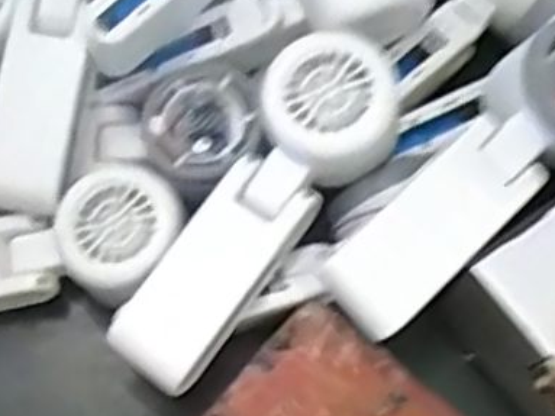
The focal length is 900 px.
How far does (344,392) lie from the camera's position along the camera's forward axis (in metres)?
0.385

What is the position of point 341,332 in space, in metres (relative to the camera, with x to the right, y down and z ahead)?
(0.028, 0.054, 0.393)

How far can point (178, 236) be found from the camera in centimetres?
38.4

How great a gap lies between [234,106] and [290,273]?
8.2 centimetres

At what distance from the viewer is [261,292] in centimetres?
39.5

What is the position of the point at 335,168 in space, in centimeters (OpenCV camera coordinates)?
(2.5, -1.7, 39.2)

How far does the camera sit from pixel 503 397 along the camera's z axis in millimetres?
435

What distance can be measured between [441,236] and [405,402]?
7.5cm

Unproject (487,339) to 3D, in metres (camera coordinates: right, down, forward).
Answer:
(0.103, 0.065, 0.447)

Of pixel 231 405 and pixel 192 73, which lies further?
pixel 192 73

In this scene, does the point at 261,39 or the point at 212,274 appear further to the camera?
the point at 261,39

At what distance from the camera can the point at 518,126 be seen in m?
0.389

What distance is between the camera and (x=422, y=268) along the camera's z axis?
1.193ft

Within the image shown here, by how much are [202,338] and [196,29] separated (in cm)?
15.1

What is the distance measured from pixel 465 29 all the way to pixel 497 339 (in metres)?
0.152

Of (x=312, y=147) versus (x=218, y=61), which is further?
(x=218, y=61)

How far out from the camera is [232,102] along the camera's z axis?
0.416 metres

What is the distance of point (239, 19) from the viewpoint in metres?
0.421

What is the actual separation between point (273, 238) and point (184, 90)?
0.089m

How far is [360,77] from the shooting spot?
38.1 cm

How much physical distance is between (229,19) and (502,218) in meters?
0.154
